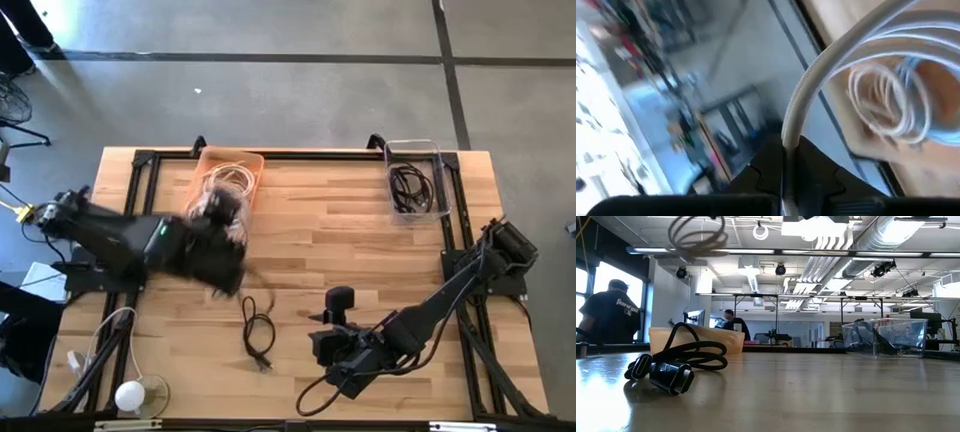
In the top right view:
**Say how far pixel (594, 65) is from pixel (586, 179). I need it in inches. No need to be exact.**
~65 inches.

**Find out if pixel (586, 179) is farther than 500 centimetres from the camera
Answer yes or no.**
No.

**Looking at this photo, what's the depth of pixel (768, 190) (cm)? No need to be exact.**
~6 centimetres.

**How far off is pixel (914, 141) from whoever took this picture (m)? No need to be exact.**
~0.34 metres.

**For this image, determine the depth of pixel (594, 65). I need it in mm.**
~3373 millimetres.

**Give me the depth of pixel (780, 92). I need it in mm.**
~2660 millimetres.

